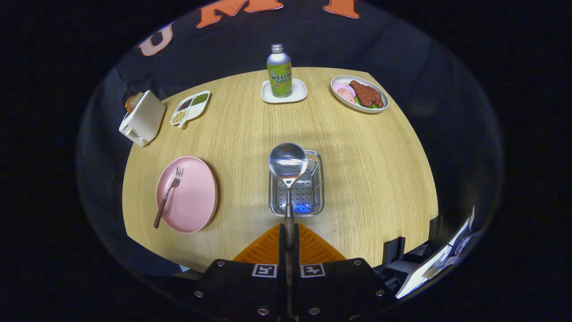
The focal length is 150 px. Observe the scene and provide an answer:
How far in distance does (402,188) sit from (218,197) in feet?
1.377

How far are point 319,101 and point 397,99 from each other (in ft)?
2.170

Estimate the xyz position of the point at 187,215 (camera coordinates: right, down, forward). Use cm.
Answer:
(-24.0, 13.0, 26.4)

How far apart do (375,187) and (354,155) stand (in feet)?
0.306

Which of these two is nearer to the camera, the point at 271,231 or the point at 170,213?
the point at 271,231

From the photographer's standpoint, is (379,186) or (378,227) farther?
(379,186)

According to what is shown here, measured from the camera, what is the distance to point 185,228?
24.7 centimetres

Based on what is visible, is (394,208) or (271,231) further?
(394,208)

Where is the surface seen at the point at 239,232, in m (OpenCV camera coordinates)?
(-0.101, 0.151, 0.254)

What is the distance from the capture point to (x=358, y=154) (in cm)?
30.7

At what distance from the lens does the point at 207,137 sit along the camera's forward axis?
0.354 meters

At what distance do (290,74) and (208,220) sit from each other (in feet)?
1.422

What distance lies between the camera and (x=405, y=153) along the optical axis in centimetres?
30.0

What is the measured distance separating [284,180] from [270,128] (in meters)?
0.237

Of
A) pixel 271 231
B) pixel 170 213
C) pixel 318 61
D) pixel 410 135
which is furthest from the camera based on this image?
pixel 318 61

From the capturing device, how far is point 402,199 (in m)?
0.256

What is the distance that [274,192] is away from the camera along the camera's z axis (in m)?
0.251

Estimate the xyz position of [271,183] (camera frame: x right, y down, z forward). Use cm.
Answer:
(-3.4, 3.3, 25.7)

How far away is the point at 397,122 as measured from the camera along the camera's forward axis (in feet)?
1.128

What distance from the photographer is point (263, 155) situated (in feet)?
1.045

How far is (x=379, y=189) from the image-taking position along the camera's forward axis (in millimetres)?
270

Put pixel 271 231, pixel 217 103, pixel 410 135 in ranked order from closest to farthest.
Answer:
pixel 271 231 → pixel 410 135 → pixel 217 103

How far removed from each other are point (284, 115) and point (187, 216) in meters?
0.380
